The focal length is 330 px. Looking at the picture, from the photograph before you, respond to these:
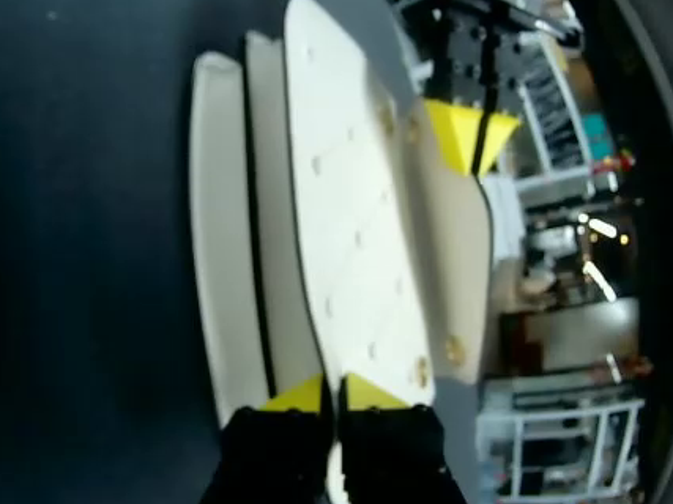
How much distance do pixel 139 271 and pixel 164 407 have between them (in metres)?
0.051

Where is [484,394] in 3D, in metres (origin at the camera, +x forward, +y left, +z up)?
(3.118, -1.590, -1.531)

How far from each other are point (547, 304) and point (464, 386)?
183.07 inches

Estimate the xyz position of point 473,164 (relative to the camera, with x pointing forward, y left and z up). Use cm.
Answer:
(16.1, -7.2, 4.6)

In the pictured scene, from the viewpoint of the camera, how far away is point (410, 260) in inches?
6.95

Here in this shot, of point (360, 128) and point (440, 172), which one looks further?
point (440, 172)

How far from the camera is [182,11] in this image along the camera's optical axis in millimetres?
131

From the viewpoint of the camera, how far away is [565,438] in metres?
2.410

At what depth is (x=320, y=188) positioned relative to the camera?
111 millimetres

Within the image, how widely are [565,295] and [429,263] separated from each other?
486.9 centimetres

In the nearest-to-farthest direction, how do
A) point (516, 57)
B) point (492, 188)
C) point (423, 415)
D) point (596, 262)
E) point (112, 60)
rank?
point (423, 415) < point (112, 60) < point (516, 57) < point (492, 188) < point (596, 262)

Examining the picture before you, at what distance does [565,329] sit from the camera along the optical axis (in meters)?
3.890

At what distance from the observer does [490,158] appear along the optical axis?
0.160 meters

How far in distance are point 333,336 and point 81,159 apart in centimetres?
10.8

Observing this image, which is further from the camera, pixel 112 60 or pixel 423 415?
pixel 112 60

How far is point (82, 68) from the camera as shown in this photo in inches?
3.49

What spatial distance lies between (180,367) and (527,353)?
5238mm

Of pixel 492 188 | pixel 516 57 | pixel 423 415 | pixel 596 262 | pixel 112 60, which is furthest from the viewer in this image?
pixel 596 262

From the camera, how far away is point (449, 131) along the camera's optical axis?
0.496ft

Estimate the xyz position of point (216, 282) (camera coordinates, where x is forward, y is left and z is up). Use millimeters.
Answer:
(131, 49, -13)

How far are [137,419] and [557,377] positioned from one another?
3681 millimetres

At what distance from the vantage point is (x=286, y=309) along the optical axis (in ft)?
0.456

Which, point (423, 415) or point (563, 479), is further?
point (563, 479)
